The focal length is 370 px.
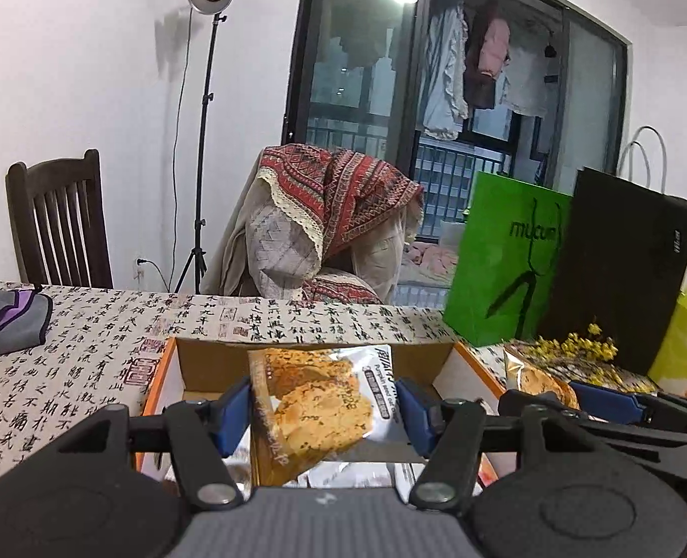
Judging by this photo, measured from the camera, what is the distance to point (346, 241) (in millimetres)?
1134

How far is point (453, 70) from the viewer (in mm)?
2238

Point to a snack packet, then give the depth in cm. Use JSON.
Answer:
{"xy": [316, 410], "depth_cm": 12.6}

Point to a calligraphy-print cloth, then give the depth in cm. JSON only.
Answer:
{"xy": [55, 360], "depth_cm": 37.1}

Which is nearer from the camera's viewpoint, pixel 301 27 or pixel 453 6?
pixel 301 27

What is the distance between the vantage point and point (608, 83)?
77.28 inches

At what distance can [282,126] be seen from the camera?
5.714 feet

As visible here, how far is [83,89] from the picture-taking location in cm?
78.6

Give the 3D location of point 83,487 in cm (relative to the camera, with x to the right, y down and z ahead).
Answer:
(-4.7, 3.8, 4.8)

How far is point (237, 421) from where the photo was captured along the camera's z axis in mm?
108

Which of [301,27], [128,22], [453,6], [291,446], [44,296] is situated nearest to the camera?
[291,446]

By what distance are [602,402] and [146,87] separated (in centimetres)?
169.9

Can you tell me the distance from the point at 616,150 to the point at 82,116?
10.117 ft

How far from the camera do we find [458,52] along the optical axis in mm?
2206

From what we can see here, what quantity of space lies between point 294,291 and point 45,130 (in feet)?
2.698

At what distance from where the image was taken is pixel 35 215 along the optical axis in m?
0.635

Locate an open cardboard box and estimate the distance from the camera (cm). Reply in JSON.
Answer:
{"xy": [214, 367], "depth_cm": 37.9}

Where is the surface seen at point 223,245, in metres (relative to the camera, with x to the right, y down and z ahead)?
(-0.403, -0.113, 1.217)

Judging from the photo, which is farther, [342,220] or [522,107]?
[522,107]

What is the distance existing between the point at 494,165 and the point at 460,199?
0.571 meters
